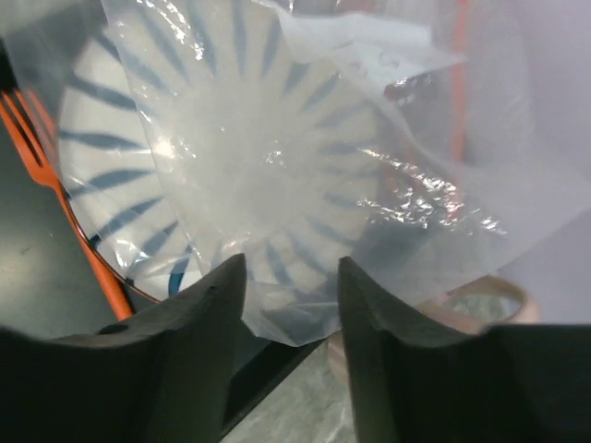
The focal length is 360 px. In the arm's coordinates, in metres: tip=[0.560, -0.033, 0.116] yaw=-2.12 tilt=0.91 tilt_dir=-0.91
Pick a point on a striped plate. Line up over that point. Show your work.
Striped plate: pixel (78, 166)
Where the gripper would land: (236, 243)
Gap right in the image: about -0.085 m
Gap up in the image: about 0.045 m
Image right, in the arm's axes = (cos(yaw), sin(yaw)) = (cos(-2.12), sin(-2.12)) = (-0.522, -0.853)
Image up, in the arm's axes = (-sin(yaw), cos(yaw)) = (0.853, -0.522)
Move = gap right * image right + gap up * image up = -0.085 * (-0.522, -0.853) + 0.045 * (0.853, -0.522) = (0.083, 0.049) m
Goal = tip + move = (0.560, -0.033) + (0.083, 0.049) = (0.643, 0.016) m
Distance to move = sqrt(0.083^2 + 0.049^2) = 0.096 m
Already lined up (within 0.02 m)? 0.096 >= 0.02, so no
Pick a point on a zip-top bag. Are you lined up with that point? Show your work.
Zip-top bag: pixel (305, 166)
Where the gripper would land: (236, 243)
Gap right in the image: about 0.049 m
Gap up in the image: about 0.051 m
Image right, in the arm's axes = (cos(yaw), sin(yaw)) = (cos(-2.12), sin(-2.12)) = (-0.522, -0.853)
Image up, in the arm's axes = (-sin(yaw), cos(yaw)) = (0.853, -0.522)
Move = gap right * image right + gap up * image up = 0.049 * (-0.522, -0.853) + 0.051 * (0.853, -0.522) = (0.018, -0.068) m
Goal = tip + move = (0.560, -0.033) + (0.018, -0.068) = (0.578, -0.101) m
Distance to move = sqrt(0.018^2 + (-0.068)^2) = 0.070 m
Lined up (within 0.02 m)? 0.070 >= 0.02, so no
